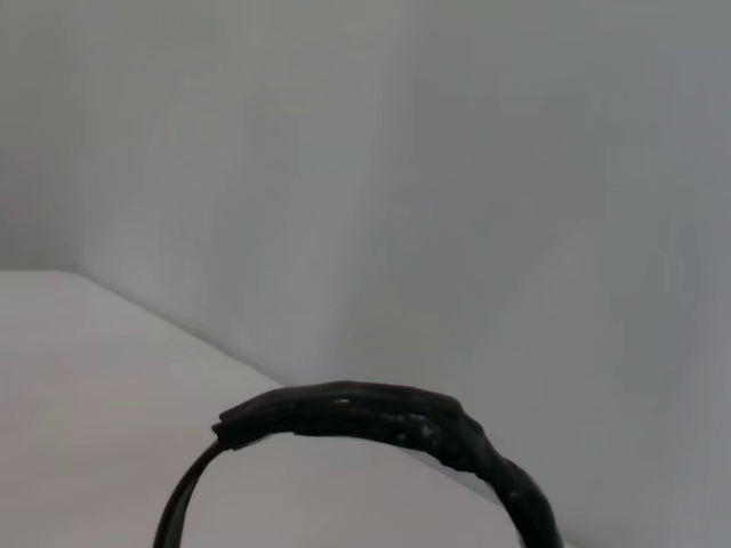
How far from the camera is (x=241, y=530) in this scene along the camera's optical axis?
0.397 m

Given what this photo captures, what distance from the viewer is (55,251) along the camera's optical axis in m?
0.843

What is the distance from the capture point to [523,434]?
49.1cm

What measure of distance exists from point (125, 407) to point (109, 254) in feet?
1.020

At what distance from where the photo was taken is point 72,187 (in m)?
0.810

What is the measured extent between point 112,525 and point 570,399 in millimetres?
294

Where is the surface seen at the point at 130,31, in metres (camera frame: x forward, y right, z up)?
(0.722, -0.251, 0.253)

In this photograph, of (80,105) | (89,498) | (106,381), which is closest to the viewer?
(89,498)

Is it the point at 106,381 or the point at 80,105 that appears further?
the point at 80,105

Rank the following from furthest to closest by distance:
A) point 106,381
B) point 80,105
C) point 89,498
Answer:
point 80,105
point 106,381
point 89,498

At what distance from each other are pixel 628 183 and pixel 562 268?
0.070m

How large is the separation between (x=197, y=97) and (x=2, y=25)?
0.375 meters

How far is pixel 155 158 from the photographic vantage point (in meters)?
0.718

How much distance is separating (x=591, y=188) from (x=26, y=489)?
0.386 meters

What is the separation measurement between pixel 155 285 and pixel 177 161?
135 mm

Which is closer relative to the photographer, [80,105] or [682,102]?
[682,102]

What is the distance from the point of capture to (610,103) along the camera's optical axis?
44.1 centimetres

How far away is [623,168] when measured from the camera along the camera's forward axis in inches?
17.31

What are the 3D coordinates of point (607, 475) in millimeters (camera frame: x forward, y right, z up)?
(453, 152, -130)

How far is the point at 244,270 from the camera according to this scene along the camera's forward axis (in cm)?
65.3

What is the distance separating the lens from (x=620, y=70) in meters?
0.435

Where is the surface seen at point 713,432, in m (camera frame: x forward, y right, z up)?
(0.412, 0.200, -0.092)

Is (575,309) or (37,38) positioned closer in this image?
(575,309)
